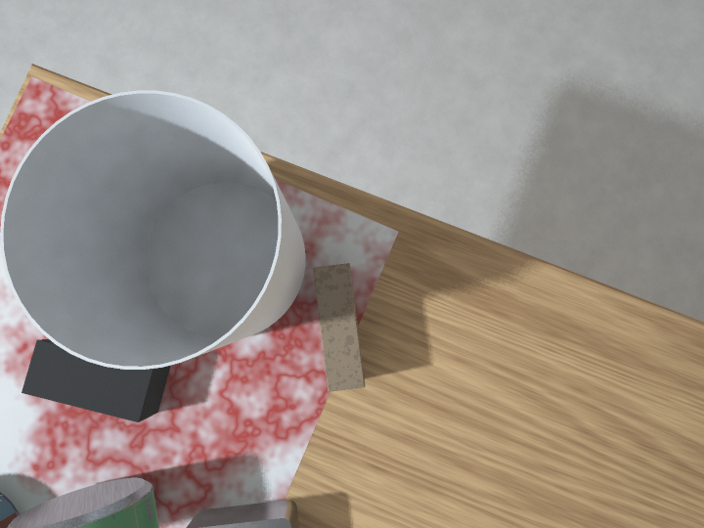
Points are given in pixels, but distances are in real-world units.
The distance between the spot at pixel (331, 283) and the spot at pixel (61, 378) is 19.3 centimeters.
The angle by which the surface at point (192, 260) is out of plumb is 90°.
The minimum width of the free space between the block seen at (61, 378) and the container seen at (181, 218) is 2.6 centimeters.
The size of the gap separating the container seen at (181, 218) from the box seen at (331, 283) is 0.9 centimeters.
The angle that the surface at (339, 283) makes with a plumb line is 90°.
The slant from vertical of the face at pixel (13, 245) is 1°.
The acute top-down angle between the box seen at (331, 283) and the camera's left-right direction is 83°.
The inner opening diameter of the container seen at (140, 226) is 12.5 centimeters.
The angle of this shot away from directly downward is 5°.
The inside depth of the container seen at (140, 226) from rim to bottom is 14.8 centimeters.
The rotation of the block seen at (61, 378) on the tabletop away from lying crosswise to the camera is 14°.
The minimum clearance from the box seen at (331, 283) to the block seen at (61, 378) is 11.5 centimeters.
